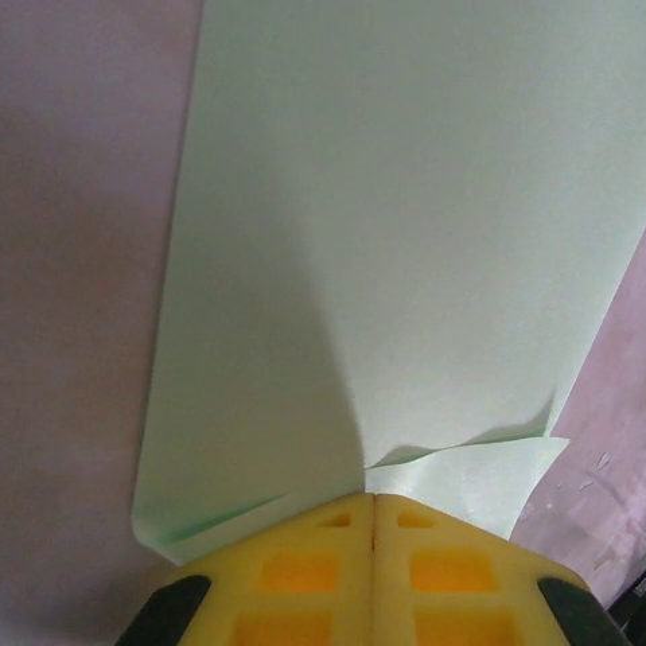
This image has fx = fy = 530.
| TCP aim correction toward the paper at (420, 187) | 0.2 inches right / 2.3 inches up |
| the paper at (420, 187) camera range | 2.8 inches |
